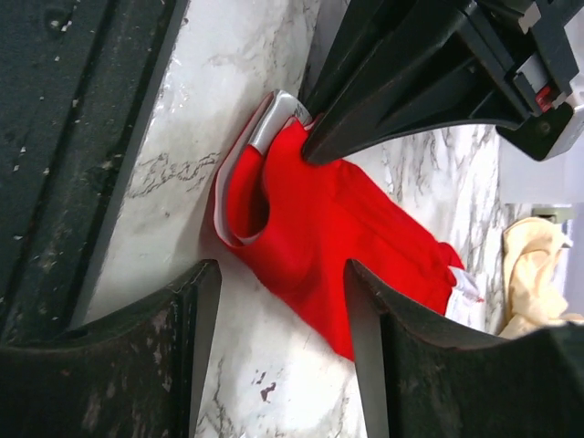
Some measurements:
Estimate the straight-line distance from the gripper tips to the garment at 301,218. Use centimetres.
2.5 centimetres

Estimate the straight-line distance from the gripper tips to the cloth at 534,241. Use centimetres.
40.0 centimetres

